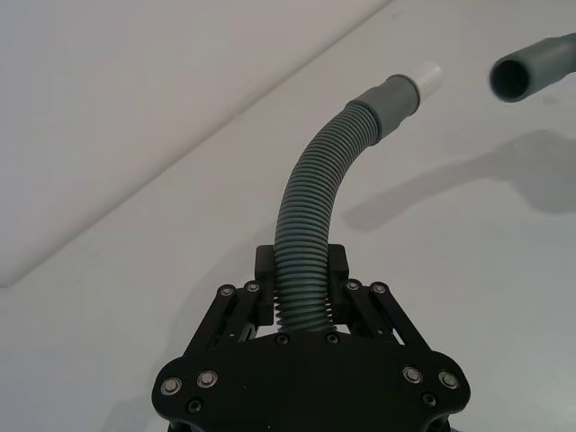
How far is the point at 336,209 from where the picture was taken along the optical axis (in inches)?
12.04

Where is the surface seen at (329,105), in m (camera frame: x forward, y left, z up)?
(0.404, -0.049, 0.128)

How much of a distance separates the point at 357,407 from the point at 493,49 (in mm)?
532

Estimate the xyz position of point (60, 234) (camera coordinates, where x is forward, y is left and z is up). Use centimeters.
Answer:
(28.9, 18.6, -1.4)

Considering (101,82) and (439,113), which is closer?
(101,82)

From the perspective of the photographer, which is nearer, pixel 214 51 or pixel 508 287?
pixel 508 287

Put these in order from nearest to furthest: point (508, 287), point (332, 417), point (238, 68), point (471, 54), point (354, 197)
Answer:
point (332, 417) → point (508, 287) → point (354, 197) → point (238, 68) → point (471, 54)

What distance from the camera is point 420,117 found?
0.382 m

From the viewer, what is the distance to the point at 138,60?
28.2 cm

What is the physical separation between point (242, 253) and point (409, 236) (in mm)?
135

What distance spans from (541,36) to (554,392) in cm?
47.8

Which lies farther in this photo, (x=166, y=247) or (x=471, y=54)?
(x=471, y=54)

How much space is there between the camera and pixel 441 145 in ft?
1.154

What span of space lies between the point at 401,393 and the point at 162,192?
290 mm

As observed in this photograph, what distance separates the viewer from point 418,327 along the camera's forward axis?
23.8 centimetres

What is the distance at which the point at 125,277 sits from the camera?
0.888ft

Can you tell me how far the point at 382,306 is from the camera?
0.137 meters

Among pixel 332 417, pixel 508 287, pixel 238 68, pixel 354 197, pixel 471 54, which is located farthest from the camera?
pixel 471 54

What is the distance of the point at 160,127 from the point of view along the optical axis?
331 mm

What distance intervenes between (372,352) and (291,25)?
0.415m

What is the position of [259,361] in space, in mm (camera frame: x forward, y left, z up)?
(100, 8, -41)

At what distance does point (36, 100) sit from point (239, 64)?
0.678ft

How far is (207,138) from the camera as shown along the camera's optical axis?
1.265ft
